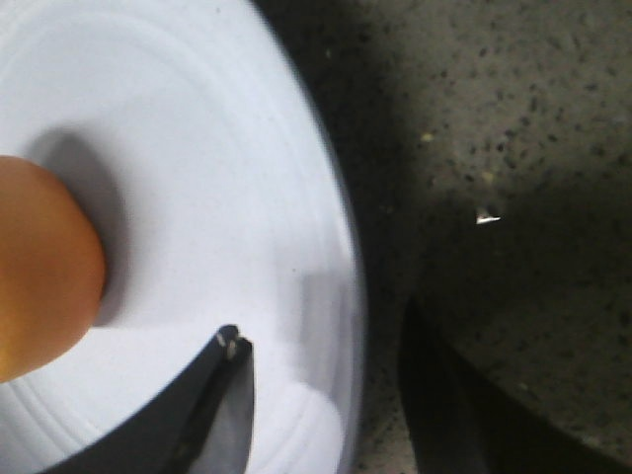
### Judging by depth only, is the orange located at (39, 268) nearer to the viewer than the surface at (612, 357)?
no

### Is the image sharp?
No, it's somewhat blurry.

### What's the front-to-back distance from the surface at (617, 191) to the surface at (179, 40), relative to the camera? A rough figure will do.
roughly 41 mm

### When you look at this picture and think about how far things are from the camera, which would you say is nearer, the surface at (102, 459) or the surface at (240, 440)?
the surface at (102, 459)

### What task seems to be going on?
Possibly placing or picking up a rounded orange object on a plate.

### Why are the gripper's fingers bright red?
They aren't red; they're black.

